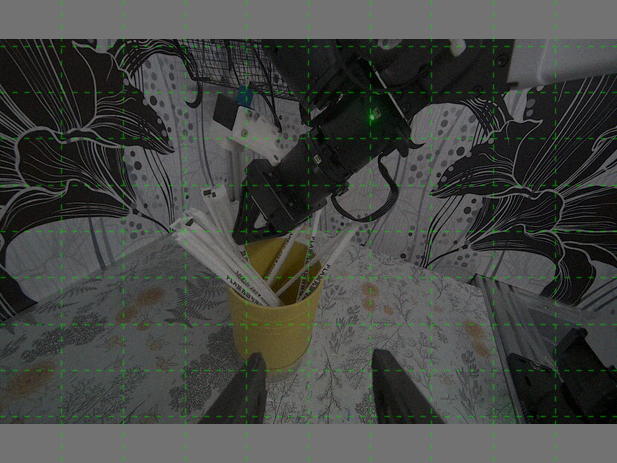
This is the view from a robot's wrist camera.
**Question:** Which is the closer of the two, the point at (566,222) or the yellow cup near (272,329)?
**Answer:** yellow cup near (272,329)

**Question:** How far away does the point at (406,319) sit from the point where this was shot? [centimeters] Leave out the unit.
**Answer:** 42.3

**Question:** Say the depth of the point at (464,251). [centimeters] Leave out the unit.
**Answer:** 55.1

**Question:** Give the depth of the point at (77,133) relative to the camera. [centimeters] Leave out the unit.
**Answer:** 38.4

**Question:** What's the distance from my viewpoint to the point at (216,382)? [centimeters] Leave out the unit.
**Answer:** 30.7

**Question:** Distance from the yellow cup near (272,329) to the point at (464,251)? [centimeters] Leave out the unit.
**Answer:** 53.2

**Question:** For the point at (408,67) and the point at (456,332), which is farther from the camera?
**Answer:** point at (456,332)

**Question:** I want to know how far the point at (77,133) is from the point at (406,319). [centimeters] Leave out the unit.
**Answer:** 64.1

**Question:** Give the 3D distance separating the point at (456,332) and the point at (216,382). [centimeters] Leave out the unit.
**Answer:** 41.4

